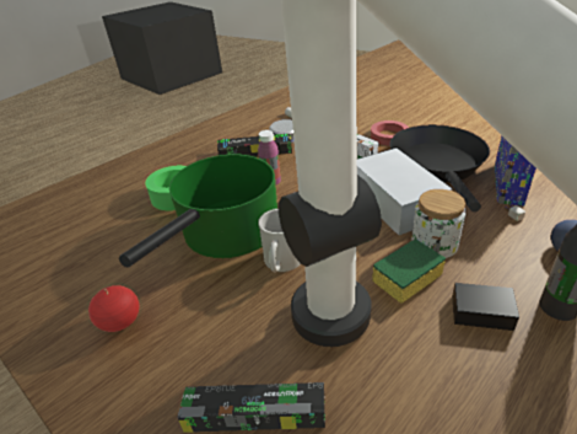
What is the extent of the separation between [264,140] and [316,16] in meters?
0.57

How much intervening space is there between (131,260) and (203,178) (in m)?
0.33

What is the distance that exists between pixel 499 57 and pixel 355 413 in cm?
48.9

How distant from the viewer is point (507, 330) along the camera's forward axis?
2.165 ft

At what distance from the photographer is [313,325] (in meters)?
0.66

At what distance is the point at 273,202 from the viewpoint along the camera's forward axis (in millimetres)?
853

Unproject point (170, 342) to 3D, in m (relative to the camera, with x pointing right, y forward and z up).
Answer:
(-0.184, 0.704, -0.196)

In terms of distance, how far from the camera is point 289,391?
1.881 feet

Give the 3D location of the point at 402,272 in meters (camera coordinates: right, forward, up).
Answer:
(0.191, 0.726, -0.093)

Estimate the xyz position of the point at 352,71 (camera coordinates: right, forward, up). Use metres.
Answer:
(0.069, 0.466, 0.154)

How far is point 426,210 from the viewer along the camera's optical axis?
29.67 inches

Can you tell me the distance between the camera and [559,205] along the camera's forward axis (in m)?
0.90

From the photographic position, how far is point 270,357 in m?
0.66

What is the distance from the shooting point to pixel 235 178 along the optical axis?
970 mm

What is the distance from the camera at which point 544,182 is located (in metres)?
0.97
